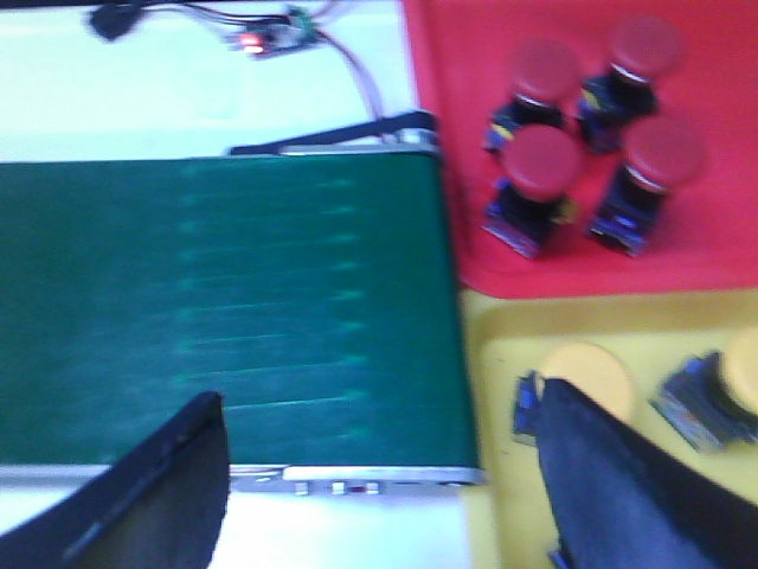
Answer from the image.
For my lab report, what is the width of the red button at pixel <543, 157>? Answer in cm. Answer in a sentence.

The red button at pixel <543, 157> is roughly 3.5 centimetres across.

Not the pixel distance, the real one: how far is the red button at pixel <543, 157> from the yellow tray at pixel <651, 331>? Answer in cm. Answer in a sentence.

The estimated distance from the yellow tray at pixel <651, 331> to the red button at pixel <543, 157> is 12.3 centimetres.

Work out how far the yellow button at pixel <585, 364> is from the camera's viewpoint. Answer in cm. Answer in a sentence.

The yellow button at pixel <585, 364> lies at roughly 23.9 centimetres from the camera.

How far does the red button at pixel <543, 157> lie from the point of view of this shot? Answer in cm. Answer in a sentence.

The red button at pixel <543, 157> lies at roughly 27.6 centimetres from the camera.

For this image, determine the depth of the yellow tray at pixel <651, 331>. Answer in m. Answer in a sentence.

The yellow tray at pixel <651, 331> sits 0.323 metres from the camera.

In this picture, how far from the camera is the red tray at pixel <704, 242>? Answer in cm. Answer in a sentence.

The red tray at pixel <704, 242> has a depth from the camera of 34.2 centimetres.

